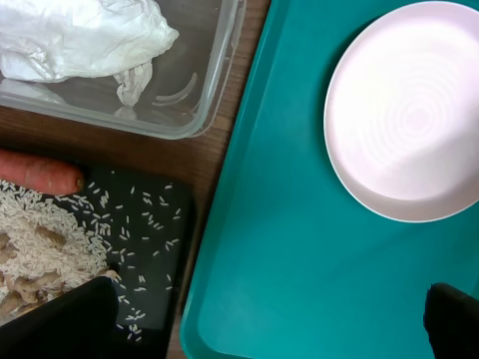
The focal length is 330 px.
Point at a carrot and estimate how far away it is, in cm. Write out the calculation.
Pixel: (39, 174)
Edge pixels: (13, 182), (19, 153)
Span in the image = sqrt((19 - 13)^2 + (182 - 153)^2) = 30 px
Physical span: about 2.3 cm
Distance from the camera = focal length * physical span / span in the image = 330 * 2.3 / 30 = 25.3 cm
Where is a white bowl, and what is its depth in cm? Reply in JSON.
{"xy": [427, 104], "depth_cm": 29.2}
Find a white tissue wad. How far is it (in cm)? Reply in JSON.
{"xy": [57, 40], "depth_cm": 21.8}
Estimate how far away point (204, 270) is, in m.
0.300
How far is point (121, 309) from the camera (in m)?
0.300
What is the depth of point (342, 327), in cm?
33.3
